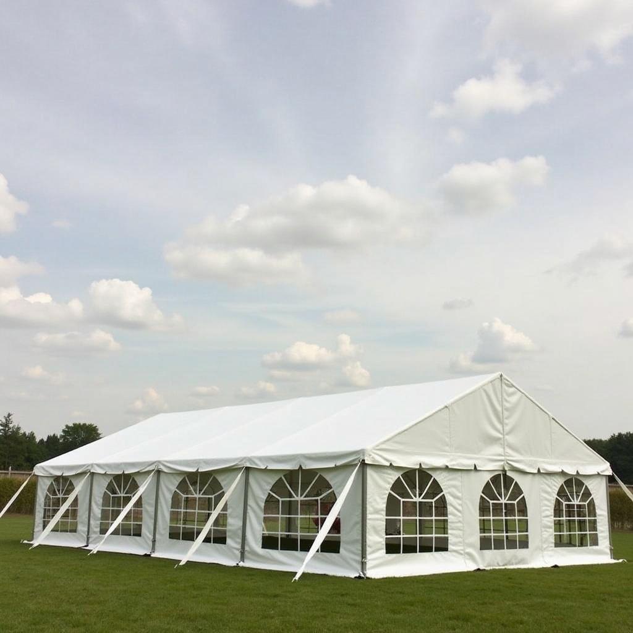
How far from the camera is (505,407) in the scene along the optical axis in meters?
15.4

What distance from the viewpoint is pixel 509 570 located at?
13922 mm

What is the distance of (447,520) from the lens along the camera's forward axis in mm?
13758

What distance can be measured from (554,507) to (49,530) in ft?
37.5

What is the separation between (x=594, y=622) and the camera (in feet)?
29.1

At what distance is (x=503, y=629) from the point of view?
833 centimetres

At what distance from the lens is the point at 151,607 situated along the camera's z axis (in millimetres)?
9430

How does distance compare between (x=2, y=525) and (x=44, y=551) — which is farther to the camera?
(x=2, y=525)

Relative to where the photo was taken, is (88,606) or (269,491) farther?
(269,491)

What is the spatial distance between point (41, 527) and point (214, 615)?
43.5 ft

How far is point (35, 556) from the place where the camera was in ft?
52.7

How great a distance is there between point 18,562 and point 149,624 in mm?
7730

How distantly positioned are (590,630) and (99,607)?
5801 millimetres

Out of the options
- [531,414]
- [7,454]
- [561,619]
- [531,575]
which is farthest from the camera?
[7,454]

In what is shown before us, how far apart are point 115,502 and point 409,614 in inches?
428

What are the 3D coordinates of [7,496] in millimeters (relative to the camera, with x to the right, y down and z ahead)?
(-13938, 8090, 34344)

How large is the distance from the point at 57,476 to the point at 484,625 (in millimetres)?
14525

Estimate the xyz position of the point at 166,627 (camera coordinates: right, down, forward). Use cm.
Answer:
(-160, 332, 814)

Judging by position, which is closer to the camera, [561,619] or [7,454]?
[561,619]

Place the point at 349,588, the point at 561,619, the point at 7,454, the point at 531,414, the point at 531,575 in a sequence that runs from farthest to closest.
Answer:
1. the point at 7,454
2. the point at 531,414
3. the point at 531,575
4. the point at 349,588
5. the point at 561,619

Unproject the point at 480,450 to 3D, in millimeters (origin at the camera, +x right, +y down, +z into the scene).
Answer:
(3159, 2588, 14672)

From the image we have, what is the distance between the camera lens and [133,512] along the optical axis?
17469 mm

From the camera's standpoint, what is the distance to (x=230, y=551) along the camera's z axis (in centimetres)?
1427
